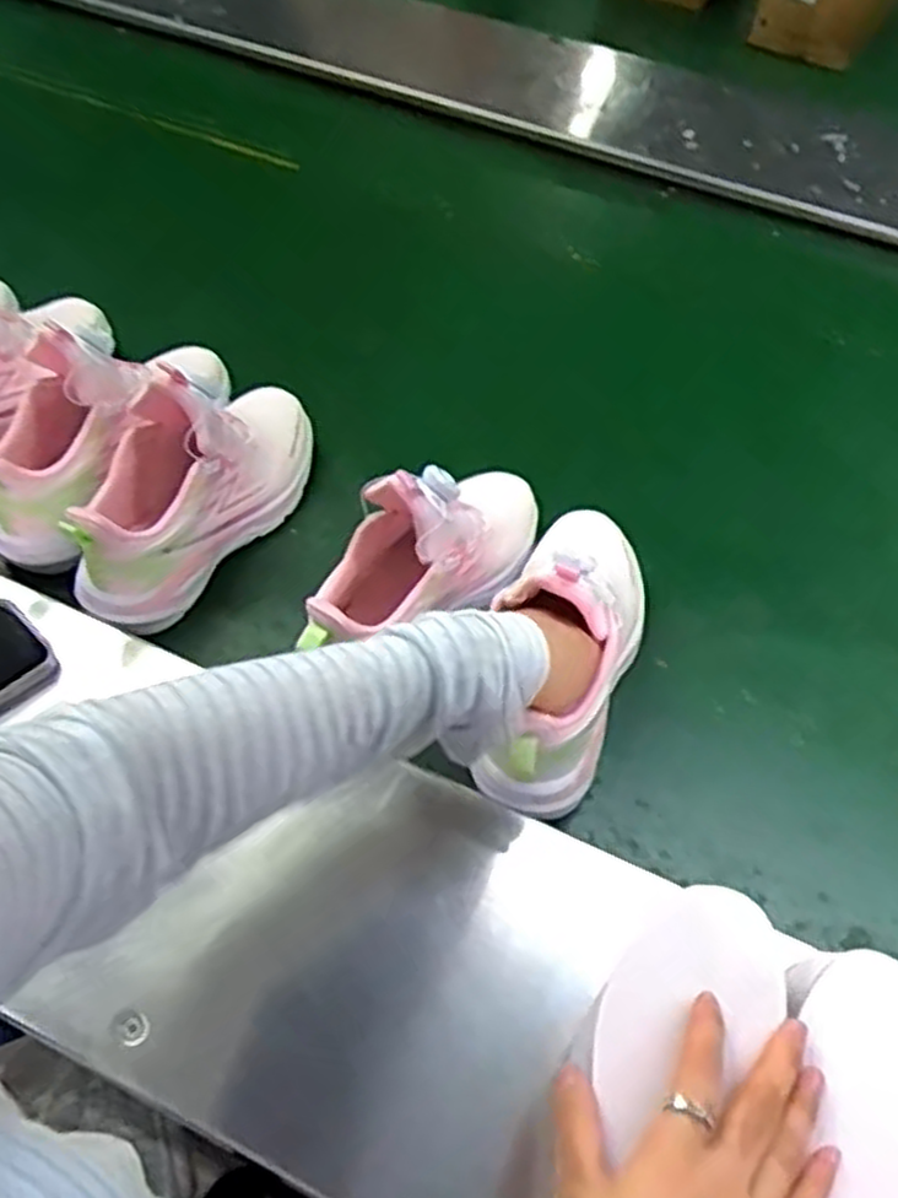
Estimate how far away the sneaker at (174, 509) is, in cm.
71.7
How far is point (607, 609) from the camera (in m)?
0.582
